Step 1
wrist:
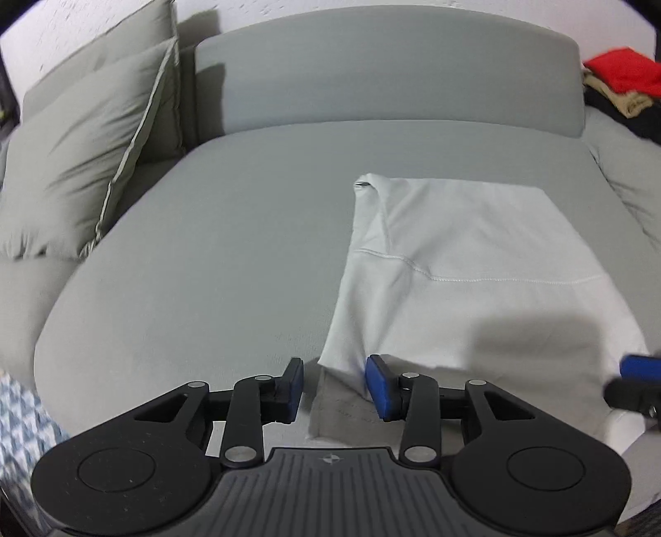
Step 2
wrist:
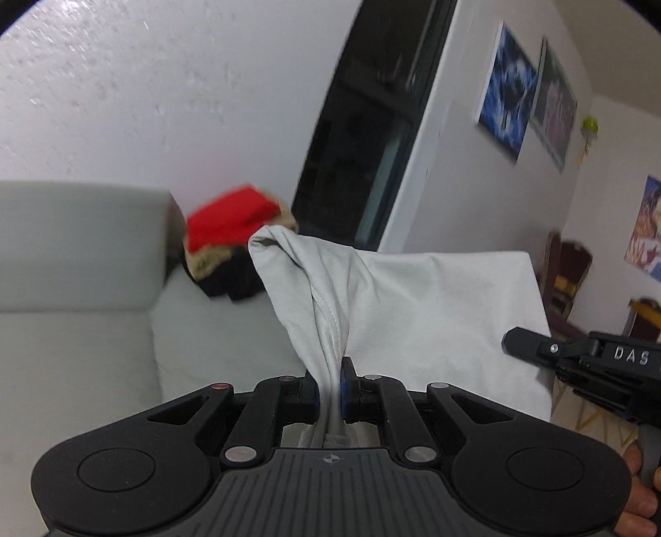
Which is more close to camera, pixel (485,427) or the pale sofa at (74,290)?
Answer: pixel (485,427)
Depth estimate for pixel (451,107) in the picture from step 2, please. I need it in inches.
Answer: 36.2 inches
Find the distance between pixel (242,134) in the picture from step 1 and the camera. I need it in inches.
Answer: 21.3 inches
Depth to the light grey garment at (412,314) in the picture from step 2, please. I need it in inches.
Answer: 7.2 inches
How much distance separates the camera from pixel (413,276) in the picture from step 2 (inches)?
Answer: 7.8 inches
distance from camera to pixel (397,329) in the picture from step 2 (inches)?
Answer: 7.0 inches
